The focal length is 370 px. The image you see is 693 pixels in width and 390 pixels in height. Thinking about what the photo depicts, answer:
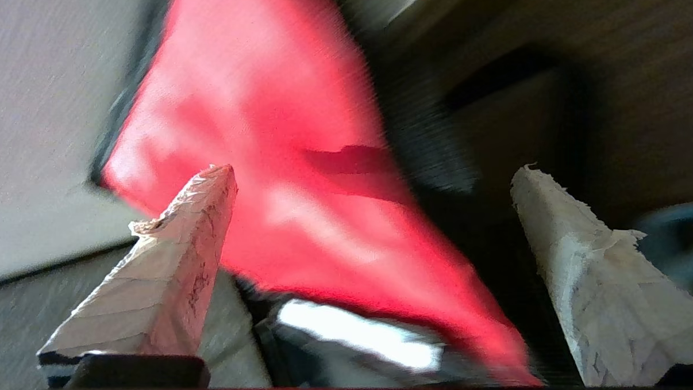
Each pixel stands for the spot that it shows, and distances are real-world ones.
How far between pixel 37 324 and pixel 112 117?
0.529m

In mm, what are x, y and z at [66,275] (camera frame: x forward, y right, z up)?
(610, -470, -136)

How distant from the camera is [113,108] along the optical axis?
23.5cm

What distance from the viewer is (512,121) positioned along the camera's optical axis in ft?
0.829

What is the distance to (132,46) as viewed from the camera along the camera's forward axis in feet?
0.616

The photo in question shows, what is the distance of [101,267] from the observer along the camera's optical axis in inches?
25.02

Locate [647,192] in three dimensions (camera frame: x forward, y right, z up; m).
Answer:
(0.210, 0.172, 0.001)

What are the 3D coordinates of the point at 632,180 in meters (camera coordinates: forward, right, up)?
(0.214, 0.167, 0.008)

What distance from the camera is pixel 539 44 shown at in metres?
0.232

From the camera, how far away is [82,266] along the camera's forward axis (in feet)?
2.054

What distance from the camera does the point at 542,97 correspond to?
0.782 ft

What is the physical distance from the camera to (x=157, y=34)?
0.608 ft

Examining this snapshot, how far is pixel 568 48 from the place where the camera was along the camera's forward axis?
22.2cm
